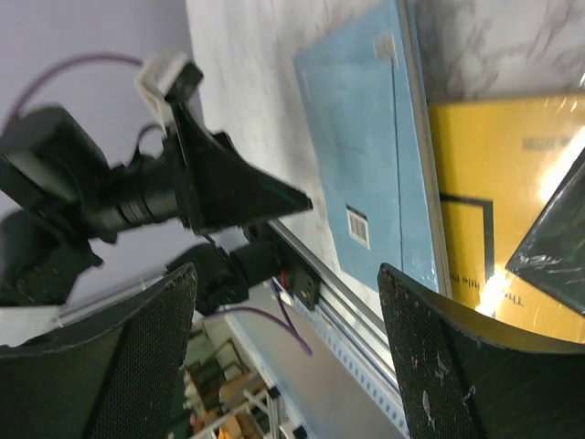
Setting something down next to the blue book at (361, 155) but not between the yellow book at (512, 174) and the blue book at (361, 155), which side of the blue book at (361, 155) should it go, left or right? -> Left
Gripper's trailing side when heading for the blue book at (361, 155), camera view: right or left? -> Left
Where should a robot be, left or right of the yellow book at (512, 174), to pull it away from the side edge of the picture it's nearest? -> Left
